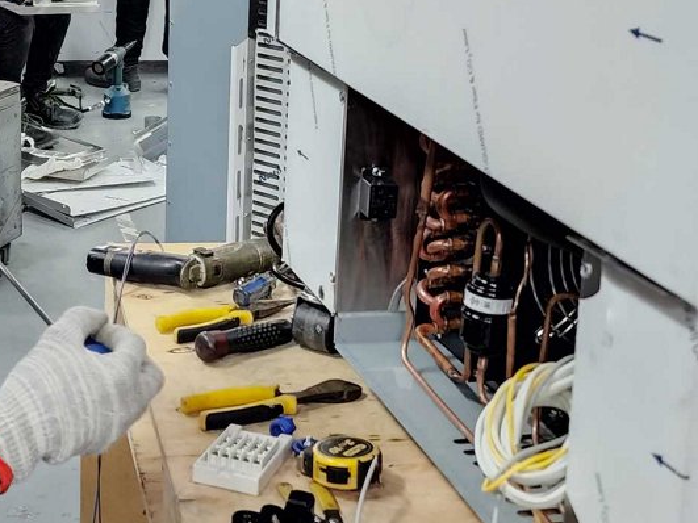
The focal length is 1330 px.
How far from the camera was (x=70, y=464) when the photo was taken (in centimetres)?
275

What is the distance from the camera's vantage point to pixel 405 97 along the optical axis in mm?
1293

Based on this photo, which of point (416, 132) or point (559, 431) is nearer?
point (559, 431)

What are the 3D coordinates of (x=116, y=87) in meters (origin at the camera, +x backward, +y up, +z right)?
(-5.64, 0.75, -1.00)

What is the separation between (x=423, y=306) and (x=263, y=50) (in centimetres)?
62

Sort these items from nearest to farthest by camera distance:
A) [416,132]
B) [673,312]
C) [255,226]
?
[673,312] → [416,132] → [255,226]

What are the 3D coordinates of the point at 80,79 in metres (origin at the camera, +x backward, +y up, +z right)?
(-6.19, 0.86, -1.26)

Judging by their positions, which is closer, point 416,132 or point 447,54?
point 447,54

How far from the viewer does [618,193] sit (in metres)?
0.91

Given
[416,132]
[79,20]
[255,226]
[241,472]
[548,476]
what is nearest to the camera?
[548,476]

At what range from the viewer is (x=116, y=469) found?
2.31 metres

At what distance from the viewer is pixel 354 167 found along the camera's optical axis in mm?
1507

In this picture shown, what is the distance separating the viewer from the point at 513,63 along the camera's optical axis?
3.47 ft

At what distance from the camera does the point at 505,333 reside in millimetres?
1353

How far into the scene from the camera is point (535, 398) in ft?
3.95

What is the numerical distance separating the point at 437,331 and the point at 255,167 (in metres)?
0.59

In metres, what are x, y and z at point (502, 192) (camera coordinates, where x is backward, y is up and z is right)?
(-1.23, 0.06, 0.14)

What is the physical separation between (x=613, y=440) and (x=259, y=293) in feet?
2.95

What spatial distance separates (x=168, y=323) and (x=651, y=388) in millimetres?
899

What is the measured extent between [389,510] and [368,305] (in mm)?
350

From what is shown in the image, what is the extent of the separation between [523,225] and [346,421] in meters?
0.40

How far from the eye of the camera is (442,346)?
1515 millimetres
